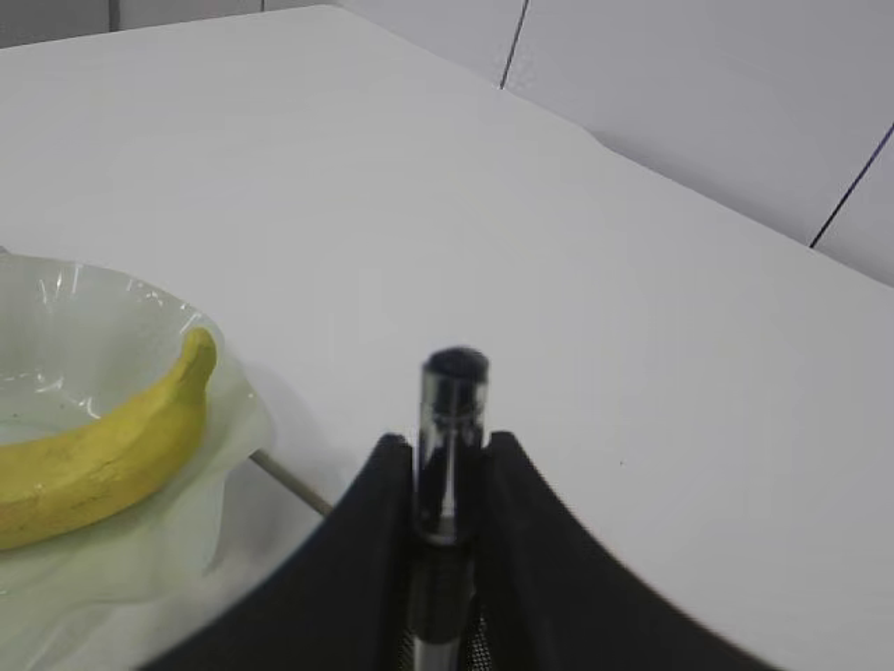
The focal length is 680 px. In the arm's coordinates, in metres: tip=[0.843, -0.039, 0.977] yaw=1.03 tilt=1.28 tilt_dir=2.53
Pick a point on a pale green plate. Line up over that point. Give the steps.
Pale green plate: pixel (84, 322)
Where the gripper would land: (443, 452)
Error right in the image ≈ -0.140 m
Error up in the image ≈ 0.188 m
Image right, in the arm's axes = (cos(yaw), sin(yaw)) = (cos(1.03), sin(1.03)) = (0.515, 0.857)
Image up, in the arm's axes = (-sin(yaw), cos(yaw)) = (-0.857, 0.515)
Move = error right · image right + error up · image up = -0.140 · (0.515, 0.857) + 0.188 · (-0.857, 0.515) = (-0.233, -0.023) m
New position = tip + move = (0.843, -0.039) + (-0.233, -0.023) = (0.610, -0.062) m
Length of the move = √((-0.233)² + (-0.023)²) = 0.234 m
Lined up before the move (within 0.02 m)? 0.234 ≥ 0.02, so no
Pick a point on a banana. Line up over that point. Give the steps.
Banana: pixel (105, 456)
Where the gripper would land: (443, 452)
Error right in the image ≈ -0.101 m
Error up in the image ≈ 0.104 m
Image right, in the arm's axes = (cos(yaw), sin(yaw)) = (cos(1.03), sin(1.03)) = (0.515, 0.857)
Image up, in the arm's axes = (-sin(yaw), cos(yaw)) = (-0.857, 0.515)
Move = error right · image right + error up · image up = -0.101 · (0.515, 0.857) + 0.104 · (-0.857, 0.515) = (-0.141, -0.033) m
New position = tip + move = (0.843, -0.039) + (-0.141, -0.033) = (0.702, -0.072) m
Length of the move = √((-0.141)² + (-0.033)²) = 0.145 m
Lined up before the move (within 0.02 m)? 0.145 ≥ 0.02, so no
